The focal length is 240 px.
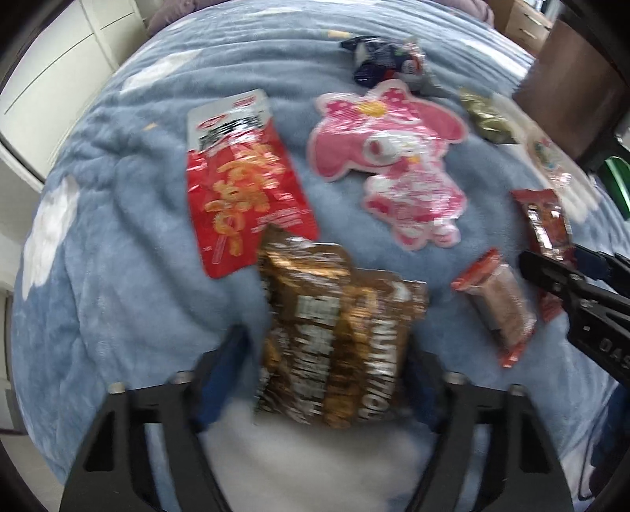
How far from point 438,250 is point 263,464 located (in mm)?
136

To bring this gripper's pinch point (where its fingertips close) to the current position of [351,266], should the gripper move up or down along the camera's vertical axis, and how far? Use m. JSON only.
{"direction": "up", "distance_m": 0.035}

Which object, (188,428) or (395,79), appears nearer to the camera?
(188,428)

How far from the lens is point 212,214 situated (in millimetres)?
118

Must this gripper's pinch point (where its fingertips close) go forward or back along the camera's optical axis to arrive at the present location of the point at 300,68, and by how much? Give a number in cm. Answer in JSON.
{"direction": "forward", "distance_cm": 2.5}

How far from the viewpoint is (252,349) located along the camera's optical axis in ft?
0.34

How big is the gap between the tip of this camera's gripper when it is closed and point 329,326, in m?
0.06

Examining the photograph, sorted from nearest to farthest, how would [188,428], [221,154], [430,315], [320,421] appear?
1. [188,428]
2. [320,421]
3. [430,315]
4. [221,154]

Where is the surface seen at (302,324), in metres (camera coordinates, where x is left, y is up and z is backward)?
(0.004, -0.020, -0.081)

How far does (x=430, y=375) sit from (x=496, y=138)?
6.75 inches

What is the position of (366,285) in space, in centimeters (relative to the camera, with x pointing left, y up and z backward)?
(-1.8, -0.7, -8.4)

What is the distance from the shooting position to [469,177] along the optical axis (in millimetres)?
120

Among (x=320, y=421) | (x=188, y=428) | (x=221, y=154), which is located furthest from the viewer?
(x=221, y=154)

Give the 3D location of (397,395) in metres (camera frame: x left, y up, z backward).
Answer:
(-0.034, -0.055, -0.088)

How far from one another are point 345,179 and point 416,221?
0.04 meters

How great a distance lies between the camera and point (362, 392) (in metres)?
0.07

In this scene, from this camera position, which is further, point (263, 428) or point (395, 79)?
point (395, 79)

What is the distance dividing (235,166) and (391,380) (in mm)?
130

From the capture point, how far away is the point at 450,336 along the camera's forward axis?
102 mm

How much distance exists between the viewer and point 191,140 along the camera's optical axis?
0.14 meters

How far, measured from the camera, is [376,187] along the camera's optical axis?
0.12 metres

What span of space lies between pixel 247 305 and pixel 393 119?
140 millimetres

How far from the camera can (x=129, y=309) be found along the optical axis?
4.20 inches

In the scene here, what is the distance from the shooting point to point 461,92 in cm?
14.6

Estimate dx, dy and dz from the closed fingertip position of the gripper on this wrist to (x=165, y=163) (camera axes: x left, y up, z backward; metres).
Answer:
(0.102, 0.105, -0.001)

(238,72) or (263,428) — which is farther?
(238,72)

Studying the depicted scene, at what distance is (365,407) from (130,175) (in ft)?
0.68
